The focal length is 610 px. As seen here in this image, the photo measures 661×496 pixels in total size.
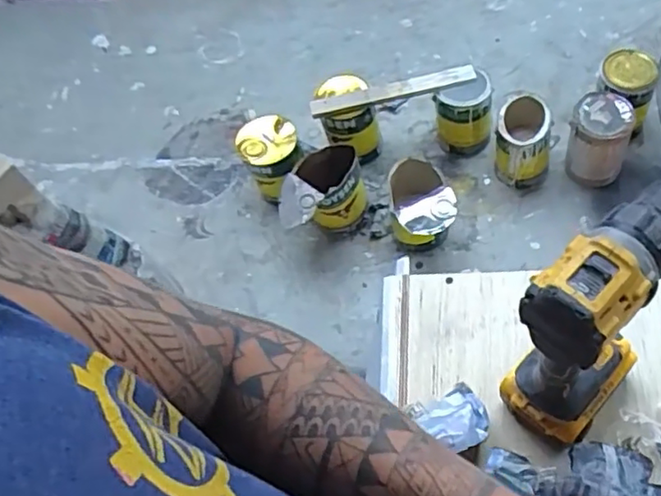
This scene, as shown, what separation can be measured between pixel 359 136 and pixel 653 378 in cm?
136.7

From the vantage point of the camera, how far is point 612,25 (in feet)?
6.691

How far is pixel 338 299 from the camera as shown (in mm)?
1681

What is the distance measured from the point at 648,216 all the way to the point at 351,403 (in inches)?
8.56

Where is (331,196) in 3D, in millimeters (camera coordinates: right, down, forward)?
(13, -127, 1618)

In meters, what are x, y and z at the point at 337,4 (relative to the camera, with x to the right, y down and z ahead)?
(0.048, -0.862, 2.325)

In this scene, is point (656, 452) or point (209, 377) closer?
point (209, 377)

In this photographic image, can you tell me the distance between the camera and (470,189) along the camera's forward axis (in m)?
1.787

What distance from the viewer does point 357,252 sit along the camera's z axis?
5.651 feet

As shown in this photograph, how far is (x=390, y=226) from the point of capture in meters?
1.739

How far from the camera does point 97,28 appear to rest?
2.377m

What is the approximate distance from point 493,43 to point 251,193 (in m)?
0.963

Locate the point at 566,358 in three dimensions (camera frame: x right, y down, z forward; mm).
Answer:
(149, 69, 360)

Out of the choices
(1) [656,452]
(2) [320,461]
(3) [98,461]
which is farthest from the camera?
(1) [656,452]

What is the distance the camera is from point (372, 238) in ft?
5.727

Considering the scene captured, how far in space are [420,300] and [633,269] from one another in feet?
1.019

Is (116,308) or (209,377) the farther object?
(209,377)

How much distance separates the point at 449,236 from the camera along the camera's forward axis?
5.663 ft

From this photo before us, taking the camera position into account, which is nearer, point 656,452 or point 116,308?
point 116,308

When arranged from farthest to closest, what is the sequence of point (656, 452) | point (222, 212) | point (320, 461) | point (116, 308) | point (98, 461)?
point (222, 212)
point (656, 452)
point (320, 461)
point (116, 308)
point (98, 461)

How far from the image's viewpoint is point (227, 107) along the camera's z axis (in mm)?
2120

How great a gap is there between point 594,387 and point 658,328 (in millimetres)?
129

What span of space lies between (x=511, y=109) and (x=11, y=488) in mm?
1659
